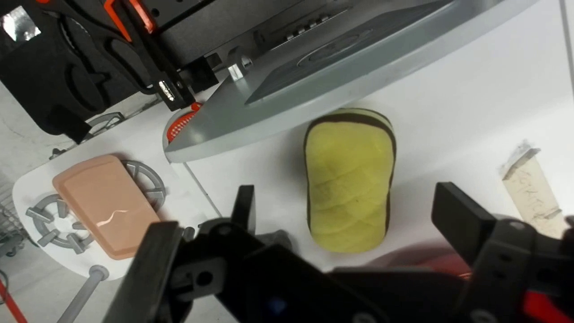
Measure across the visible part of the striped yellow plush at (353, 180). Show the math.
Real size ≈ 4.6 cm
Edge pixels: (307, 180), (392, 180)
Size in the image = 392 - 307 = 85 px
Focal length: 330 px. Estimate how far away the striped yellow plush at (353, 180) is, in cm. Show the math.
Depth = focal length · real size / size in the image = 330 · 4.6 / 85 = 17.9 cm
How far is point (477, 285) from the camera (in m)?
0.080
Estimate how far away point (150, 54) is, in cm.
27.9
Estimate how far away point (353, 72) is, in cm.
15.5
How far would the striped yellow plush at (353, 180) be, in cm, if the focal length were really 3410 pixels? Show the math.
Depth = focal length · real size / size in the image = 3410 · 4.6 / 85 = 184.5 cm
